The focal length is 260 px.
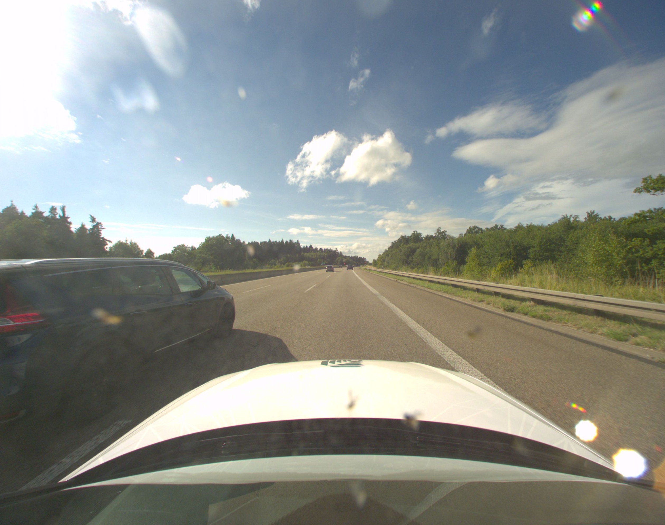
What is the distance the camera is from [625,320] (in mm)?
5448

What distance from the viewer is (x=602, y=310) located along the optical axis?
5648 mm

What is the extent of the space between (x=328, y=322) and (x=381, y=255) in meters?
74.0

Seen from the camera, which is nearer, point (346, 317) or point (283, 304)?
point (346, 317)

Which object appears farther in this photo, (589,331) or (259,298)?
(259,298)

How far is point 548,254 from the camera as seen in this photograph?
136 ft

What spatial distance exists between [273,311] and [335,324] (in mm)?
2794

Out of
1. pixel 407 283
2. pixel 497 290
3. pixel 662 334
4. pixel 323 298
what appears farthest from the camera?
pixel 407 283

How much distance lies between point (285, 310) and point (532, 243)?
52.1 metres

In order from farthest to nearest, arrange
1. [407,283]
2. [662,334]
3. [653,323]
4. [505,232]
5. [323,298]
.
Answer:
[505,232] > [407,283] > [323,298] > [653,323] > [662,334]

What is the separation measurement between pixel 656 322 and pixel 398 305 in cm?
605

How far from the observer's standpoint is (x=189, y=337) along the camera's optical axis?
4190 millimetres

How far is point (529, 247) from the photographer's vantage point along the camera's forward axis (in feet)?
152

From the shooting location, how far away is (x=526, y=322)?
6.54m

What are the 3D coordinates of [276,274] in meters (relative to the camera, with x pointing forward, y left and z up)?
(39.78, 8.66, -1.77)

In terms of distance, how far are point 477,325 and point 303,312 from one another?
193 inches

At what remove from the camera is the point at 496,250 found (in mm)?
51904

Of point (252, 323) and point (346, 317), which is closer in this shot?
point (252, 323)

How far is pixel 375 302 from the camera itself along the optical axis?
10.2 m

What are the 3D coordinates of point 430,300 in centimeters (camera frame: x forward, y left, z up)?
(1065, -411, -158)

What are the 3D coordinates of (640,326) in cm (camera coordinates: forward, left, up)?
(494, -615, -127)

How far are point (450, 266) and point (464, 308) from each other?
30.4 meters

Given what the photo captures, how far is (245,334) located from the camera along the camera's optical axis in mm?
5716
